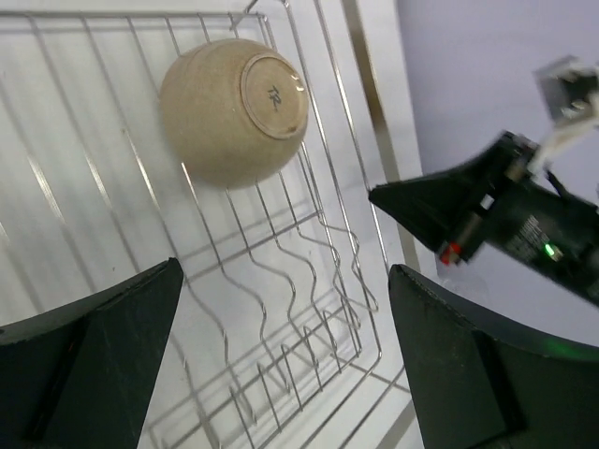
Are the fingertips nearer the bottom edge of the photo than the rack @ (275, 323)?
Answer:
no
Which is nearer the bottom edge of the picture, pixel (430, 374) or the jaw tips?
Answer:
pixel (430, 374)
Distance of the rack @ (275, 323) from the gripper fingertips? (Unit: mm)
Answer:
about 226 mm
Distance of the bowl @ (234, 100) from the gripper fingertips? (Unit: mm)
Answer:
about 125 mm
